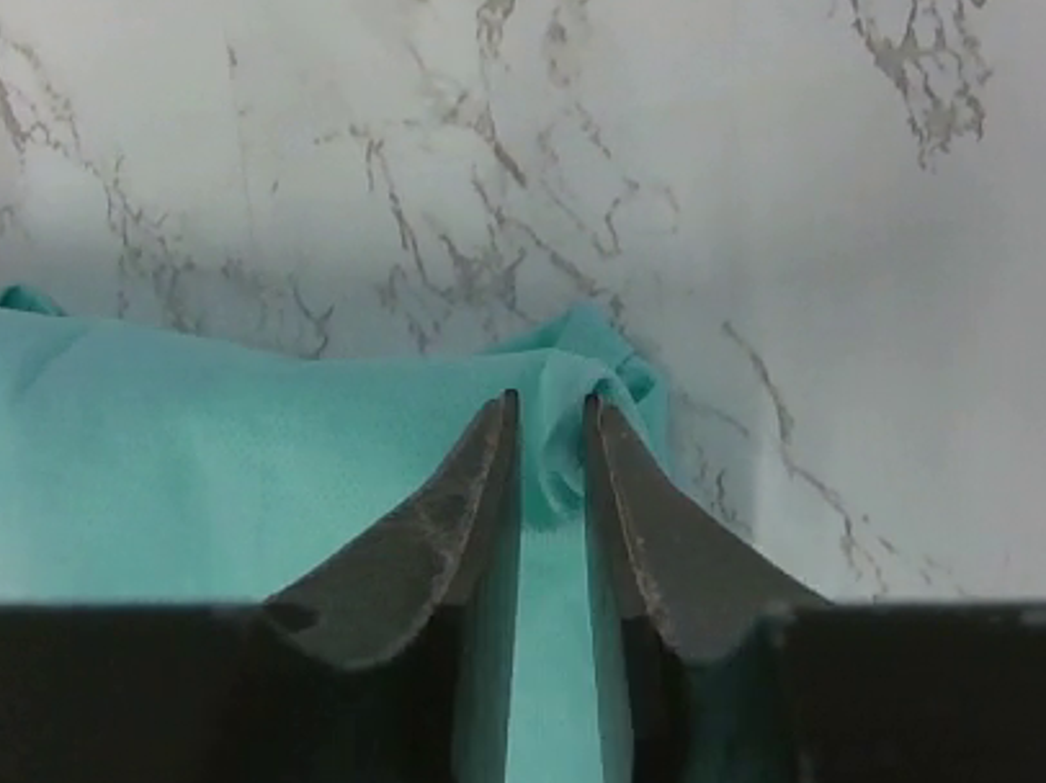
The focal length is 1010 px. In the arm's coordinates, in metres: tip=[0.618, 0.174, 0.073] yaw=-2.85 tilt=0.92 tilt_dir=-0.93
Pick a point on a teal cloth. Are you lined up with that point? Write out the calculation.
Teal cloth: at (132, 444)
Spot straight below the gripper: (579, 418)
Offset right in the picture ≈ -0.097 m
Offset up in the picture ≈ -0.011 m
Picture right, in the arm's axes = (cos(yaw), sin(yaw)) = (cos(-2.85), sin(-2.85)) = (-0.958, -0.287)
Picture up, in the arm's axes = (-sin(yaw), cos(yaw)) = (0.287, -0.958)
Move = offset right · picture right + offset up · picture up = -0.097 · (-0.958, -0.287) + (-0.011) · (0.287, -0.958) = (0.090, 0.038) m
Goal = tip + move = (0.618, 0.174) + (0.090, 0.038) = (0.708, 0.212) m
Distance to move = √(0.090² + 0.038²) = 0.098 m
Lined up (within 0.02 m)? 0.098 ≥ 0.02, so no
